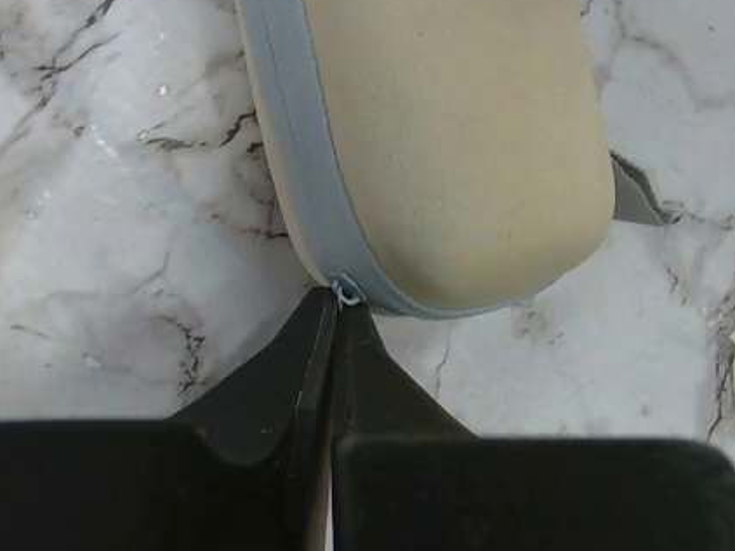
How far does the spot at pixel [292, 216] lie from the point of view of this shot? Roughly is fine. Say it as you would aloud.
One hundred forty-three millimetres
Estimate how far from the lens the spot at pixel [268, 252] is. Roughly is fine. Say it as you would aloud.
One hundred sixty-eight millimetres
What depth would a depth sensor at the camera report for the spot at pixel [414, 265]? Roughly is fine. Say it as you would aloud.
One hundred twenty-five millimetres
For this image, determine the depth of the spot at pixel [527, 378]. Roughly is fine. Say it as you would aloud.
One hundred ninety-six millimetres
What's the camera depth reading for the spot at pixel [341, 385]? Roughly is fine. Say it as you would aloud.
Ninety-five millimetres
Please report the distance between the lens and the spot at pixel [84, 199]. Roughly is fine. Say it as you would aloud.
One hundred fifty-two millimetres
